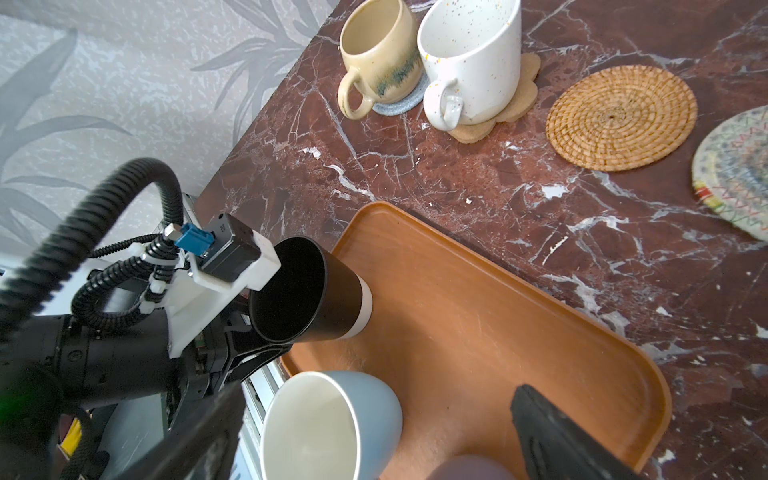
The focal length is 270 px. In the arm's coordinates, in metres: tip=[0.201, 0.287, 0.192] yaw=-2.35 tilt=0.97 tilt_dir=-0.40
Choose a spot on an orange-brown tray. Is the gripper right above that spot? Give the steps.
Orange-brown tray: at (465, 334)
Going straight down, the gripper lands at: (465, 378)
Offset right in the picture ≈ 0.005 m
Offset up in the picture ≈ 0.035 m
Picture right, in the arm's axes = (cos(yaw), sin(yaw)) = (cos(-2.35), sin(-2.35)) = (-0.703, -0.711)
Picture up, in the arm's axes = (-sin(yaw), cos(yaw)) = (0.711, -0.703)
Move = offset right · picture right + offset up · picture up = 0.005 · (-0.703, -0.711) + 0.035 · (0.711, -0.703) = (0.021, -0.028) m
Target = tip + move = (0.201, 0.287) + (0.021, -0.028) = (0.222, 0.259) m
Length of the move = √(0.021² + (-0.028)²) = 0.035 m
Lined up (within 0.02 m)? 0.035 ≥ 0.02, so no
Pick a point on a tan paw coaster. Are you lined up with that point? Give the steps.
Tan paw coaster: at (468, 134)
Going straight down, the gripper lands at: (465, 378)
Offset right in the picture ≈ 0.036 m
Offset up in the picture ≈ 0.241 m
Picture right, in the arm's axes = (cos(yaw), sin(yaw)) = (cos(-2.35), sin(-2.35)) = (-0.703, -0.711)
Picture up, in the arm's axes = (-sin(yaw), cos(yaw)) = (0.711, -0.703)
Move = offset right · picture right + offset up · picture up = 0.036 · (-0.703, -0.711) + 0.241 · (0.711, -0.703) = (0.146, -0.195) m
Target = tip + move = (0.201, 0.287) + (0.146, -0.195) = (0.347, 0.092) m
Length of the move = √(0.146² + (-0.195)²) = 0.244 m
Lined up (within 0.02 m)? 0.244 ≥ 0.02, so no
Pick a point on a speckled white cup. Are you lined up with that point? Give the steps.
Speckled white cup: at (468, 39)
Going straight down, the gripper lands at: (465, 378)
Offset right in the picture ≈ 0.056 m
Offset up in the picture ≈ 0.319 m
Picture right, in the arm's axes = (cos(yaw), sin(yaw)) = (cos(-2.35), sin(-2.35)) = (-0.703, -0.711)
Picture up, in the arm's axes = (-sin(yaw), cos(yaw)) = (0.711, -0.703)
Move = offset right · picture right + offset up · picture up = 0.056 · (-0.703, -0.711) + 0.319 · (0.711, -0.703) = (0.187, -0.264) m
Target = tip + move = (0.201, 0.287) + (0.187, -0.264) = (0.388, 0.023) m
Length of the move = √(0.187² + (-0.264)²) = 0.324 m
Lined up (within 0.02 m)? 0.324 ≥ 0.02, so no
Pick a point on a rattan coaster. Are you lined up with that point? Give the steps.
Rattan coaster: at (620, 121)
Going straight down, the gripper lands at: (465, 378)
Offset right in the picture ≈ 0.166 m
Offset up in the picture ≈ 0.202 m
Picture right, in the arm's axes = (cos(yaw), sin(yaw)) = (cos(-2.35), sin(-2.35)) = (-0.703, -0.711)
Picture up, in the arm's axes = (-sin(yaw), cos(yaw)) = (0.711, -0.703)
Move = offset right · picture right + offset up · picture up = 0.166 · (-0.703, -0.711) + 0.202 · (0.711, -0.703) = (0.027, -0.260) m
Target = tip + move = (0.201, 0.287) + (0.027, -0.260) = (0.228, 0.027) m
Length of the move = √(0.027² + (-0.260)²) = 0.261 m
Lined up (within 0.02 m)? 0.261 ≥ 0.02, so no
